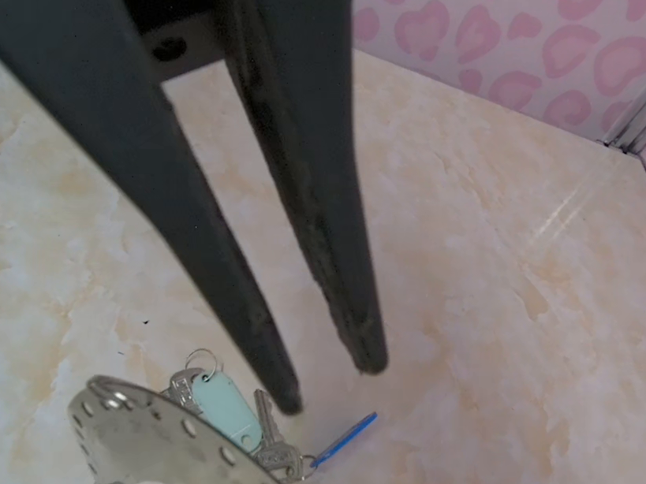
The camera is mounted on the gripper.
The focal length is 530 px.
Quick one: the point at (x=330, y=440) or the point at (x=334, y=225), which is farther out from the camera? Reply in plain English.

The point at (x=330, y=440), it's more distant.

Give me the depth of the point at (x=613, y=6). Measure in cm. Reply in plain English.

The depth is 61.6 cm.

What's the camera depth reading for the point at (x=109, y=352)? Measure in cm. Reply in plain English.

I'd say 28.6 cm.

